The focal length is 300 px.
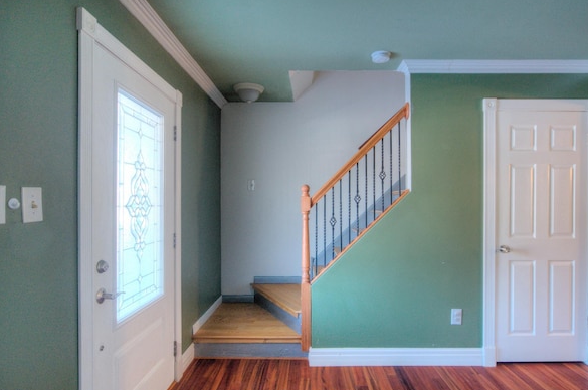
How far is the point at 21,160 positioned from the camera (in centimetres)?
108

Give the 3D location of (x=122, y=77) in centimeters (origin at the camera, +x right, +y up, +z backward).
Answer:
(-90, 61, -163)

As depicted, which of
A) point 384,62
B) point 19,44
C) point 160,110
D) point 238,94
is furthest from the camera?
point 238,94

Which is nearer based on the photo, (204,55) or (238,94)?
(204,55)

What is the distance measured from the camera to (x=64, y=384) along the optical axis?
1.26 metres

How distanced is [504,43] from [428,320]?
7.14 feet

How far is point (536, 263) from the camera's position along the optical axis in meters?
2.43

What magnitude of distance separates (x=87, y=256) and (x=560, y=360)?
347 centimetres

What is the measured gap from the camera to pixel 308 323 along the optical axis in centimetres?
250

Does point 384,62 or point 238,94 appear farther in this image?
point 238,94

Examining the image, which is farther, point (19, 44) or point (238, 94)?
point (238, 94)

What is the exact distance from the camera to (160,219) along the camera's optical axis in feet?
6.79

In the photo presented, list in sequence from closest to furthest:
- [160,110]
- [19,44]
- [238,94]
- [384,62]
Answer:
[19,44] < [160,110] < [384,62] < [238,94]

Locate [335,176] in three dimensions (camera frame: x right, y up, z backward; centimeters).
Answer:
(35, 15, -252)

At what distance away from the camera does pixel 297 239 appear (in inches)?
139

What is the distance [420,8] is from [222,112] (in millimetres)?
2432

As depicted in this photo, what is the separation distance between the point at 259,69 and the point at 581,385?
3499 millimetres

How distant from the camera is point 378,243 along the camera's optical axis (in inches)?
98.1

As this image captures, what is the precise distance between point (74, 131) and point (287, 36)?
1.40 m

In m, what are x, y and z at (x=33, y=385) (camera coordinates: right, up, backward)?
(-0.95, -0.70, -1.12)

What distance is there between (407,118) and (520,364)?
2250 mm

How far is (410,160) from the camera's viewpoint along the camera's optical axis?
2.52 m

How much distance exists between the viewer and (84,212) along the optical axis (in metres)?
1.36
